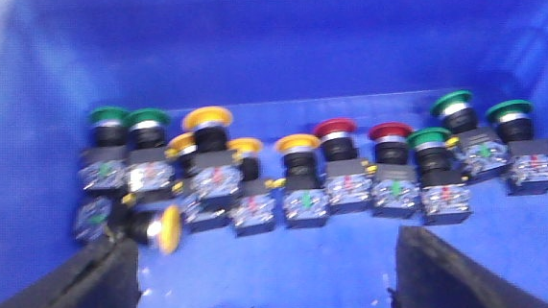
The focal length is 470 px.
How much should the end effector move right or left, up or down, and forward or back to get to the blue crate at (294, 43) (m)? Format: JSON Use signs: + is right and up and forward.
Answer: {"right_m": 0.030, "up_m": 0.021, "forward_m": 0.290}
